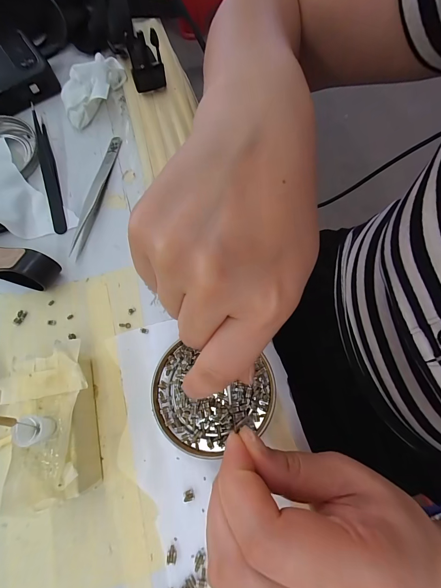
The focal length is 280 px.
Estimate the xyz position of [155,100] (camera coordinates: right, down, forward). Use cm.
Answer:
(-6.4, -18.8, 27.7)

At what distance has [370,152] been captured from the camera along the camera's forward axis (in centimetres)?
38.3

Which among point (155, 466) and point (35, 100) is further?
point (35, 100)

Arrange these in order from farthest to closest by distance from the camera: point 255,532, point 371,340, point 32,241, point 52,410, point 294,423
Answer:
point 371,340 → point 32,241 → point 294,423 → point 52,410 → point 255,532

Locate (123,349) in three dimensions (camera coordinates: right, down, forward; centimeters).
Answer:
(-7.0, 4.0, 20.6)

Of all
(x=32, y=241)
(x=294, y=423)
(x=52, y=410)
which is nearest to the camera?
(x=52, y=410)

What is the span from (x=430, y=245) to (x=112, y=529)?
0.262m

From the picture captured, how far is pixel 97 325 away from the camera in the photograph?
0.696 feet

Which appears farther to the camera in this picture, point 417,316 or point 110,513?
point 417,316

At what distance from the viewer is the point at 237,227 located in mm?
99

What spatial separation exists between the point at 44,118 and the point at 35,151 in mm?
52

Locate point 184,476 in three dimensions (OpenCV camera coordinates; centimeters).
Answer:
(-2.3, 11.6, 18.0)

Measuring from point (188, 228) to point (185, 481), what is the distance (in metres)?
0.162

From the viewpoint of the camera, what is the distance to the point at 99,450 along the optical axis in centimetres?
18.2

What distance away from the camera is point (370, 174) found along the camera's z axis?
0.404 metres

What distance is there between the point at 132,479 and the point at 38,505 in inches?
2.06

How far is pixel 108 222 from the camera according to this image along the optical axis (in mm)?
240

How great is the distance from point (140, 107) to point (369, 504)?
0.340 meters

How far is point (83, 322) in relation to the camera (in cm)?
21.3

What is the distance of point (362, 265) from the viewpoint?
29.2cm

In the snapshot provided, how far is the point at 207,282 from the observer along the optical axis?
0.098 metres

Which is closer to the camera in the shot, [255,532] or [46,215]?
[255,532]
